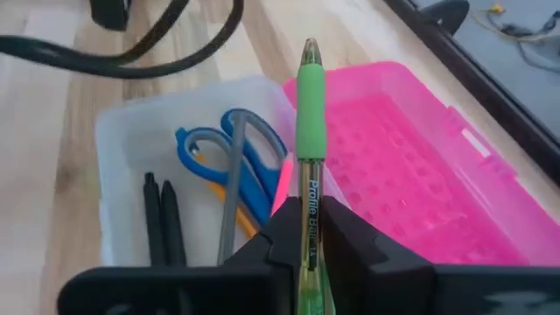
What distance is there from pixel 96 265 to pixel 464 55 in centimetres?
40.8

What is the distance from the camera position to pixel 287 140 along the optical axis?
0.218 m

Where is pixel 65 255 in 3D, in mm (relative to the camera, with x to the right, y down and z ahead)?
(-131, 58, 171)

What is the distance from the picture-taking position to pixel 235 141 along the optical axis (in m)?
0.208

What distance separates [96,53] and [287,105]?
205 mm

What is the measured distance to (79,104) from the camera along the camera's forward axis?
0.780 ft

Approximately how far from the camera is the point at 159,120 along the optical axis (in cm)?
21.4

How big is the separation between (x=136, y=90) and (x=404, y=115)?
0.250 metres

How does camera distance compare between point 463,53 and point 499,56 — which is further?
point 499,56

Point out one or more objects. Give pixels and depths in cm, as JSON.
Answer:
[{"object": "supply box", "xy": [122, 149], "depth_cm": 20.6}, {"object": "green pen", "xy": [311, 131], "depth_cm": 10.0}]

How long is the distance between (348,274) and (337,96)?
22.3cm

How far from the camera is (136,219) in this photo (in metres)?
0.188

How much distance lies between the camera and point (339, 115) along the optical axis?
0.872ft

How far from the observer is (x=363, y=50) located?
13.32 inches

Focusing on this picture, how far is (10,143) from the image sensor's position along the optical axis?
0.209 meters

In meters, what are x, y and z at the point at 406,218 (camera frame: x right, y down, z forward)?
(0.094, 0.044, 0.213)

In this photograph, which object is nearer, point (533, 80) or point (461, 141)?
point (461, 141)
